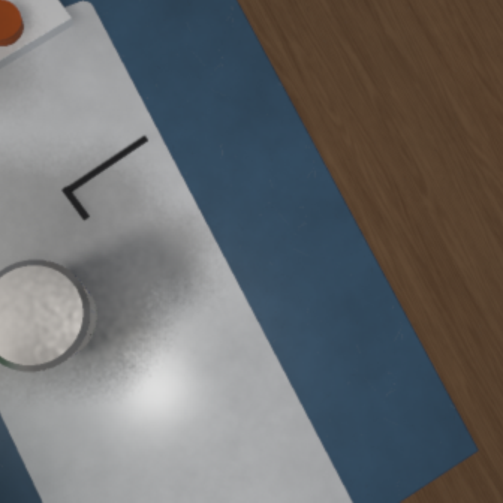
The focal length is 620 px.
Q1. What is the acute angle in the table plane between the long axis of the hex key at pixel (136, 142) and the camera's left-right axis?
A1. Roughly 38°

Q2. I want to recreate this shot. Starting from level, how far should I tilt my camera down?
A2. Roughly 76°

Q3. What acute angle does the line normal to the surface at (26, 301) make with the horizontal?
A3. Roughly 90°

